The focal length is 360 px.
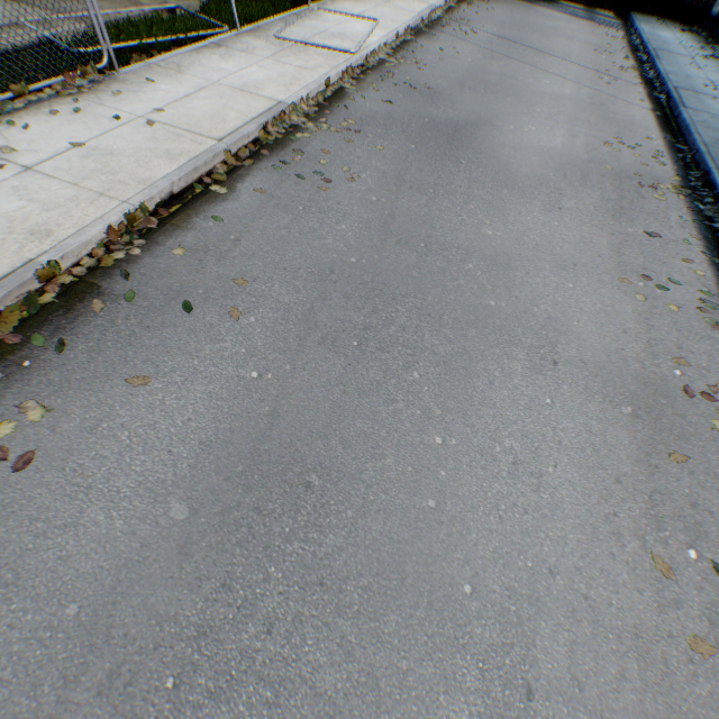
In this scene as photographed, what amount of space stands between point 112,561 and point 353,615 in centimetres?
156

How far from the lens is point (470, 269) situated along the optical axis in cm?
448

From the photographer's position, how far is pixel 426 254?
455cm

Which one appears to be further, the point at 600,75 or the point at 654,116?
the point at 600,75

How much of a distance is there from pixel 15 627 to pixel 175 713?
1054 mm

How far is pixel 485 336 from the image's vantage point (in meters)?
3.82

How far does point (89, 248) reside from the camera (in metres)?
3.81

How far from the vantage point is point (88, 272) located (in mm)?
3711

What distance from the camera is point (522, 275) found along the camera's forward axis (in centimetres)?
452

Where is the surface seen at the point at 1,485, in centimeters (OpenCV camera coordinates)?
(-245, 87, 246)

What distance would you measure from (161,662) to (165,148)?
5681 mm

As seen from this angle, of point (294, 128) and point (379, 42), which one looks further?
point (379, 42)

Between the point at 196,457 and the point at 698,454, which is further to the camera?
the point at 698,454

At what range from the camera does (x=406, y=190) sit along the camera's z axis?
5.43 m

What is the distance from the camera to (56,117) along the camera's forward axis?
512 centimetres

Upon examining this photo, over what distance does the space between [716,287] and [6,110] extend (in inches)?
392

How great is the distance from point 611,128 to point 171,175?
925cm

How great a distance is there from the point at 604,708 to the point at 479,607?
83 centimetres

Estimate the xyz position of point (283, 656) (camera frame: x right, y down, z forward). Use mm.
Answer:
(-444, 1740, 2105)

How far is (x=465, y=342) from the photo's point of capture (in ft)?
12.3

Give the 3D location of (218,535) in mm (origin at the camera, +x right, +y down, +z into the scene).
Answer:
(-955, 1191, 2436)

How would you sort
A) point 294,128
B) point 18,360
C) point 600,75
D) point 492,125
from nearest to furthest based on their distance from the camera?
point 18,360 → point 294,128 → point 492,125 → point 600,75

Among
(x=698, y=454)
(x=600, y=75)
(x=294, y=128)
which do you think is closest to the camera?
(x=698, y=454)
